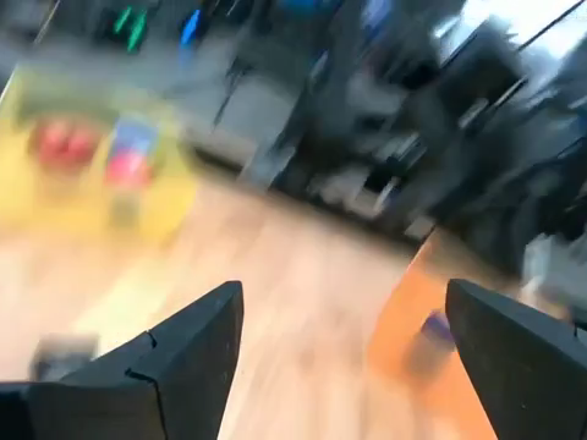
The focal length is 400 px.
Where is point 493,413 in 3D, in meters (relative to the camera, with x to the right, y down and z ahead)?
(0.043, 0.042, 0.083)

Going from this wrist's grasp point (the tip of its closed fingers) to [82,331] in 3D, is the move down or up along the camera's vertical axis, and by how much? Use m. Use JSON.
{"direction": "down", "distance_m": 0.064}

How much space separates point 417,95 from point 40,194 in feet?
1.191

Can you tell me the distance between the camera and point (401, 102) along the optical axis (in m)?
0.412

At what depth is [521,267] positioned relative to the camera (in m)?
0.575

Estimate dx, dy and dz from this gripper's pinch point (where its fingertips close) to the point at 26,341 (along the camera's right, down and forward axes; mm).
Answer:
(-199, 64, 168)

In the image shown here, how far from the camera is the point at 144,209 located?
1.295 feet

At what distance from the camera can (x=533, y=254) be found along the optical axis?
1.903 feet

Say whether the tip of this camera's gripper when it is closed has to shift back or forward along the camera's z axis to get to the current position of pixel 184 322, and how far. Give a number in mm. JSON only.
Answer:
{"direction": "back", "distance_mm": 28}

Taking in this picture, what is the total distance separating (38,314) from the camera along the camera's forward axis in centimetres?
29.9

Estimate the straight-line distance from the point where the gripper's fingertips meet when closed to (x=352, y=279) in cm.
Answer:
41.0

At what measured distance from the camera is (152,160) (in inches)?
20.86

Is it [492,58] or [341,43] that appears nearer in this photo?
[492,58]

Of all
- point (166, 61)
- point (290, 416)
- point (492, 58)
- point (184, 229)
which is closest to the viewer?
point (290, 416)

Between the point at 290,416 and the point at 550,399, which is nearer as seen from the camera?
the point at 550,399

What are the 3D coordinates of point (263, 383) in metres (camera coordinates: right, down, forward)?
(-0.024, 0.131, 0.318)

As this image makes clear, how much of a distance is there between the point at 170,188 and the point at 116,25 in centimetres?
457.8

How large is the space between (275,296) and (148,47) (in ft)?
16.664

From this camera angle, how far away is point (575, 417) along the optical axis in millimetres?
60

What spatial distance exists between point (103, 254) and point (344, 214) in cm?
37.5

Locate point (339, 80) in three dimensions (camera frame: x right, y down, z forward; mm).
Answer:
(64, -196, 554)

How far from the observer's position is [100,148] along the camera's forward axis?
55.2cm

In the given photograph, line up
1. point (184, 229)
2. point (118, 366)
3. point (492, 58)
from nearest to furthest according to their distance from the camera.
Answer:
point (118, 366) → point (492, 58) → point (184, 229)

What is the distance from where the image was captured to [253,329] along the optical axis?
1.207 feet

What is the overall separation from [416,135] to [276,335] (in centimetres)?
24.3

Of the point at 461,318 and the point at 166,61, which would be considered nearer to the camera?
the point at 461,318

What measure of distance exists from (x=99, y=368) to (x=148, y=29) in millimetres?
5807
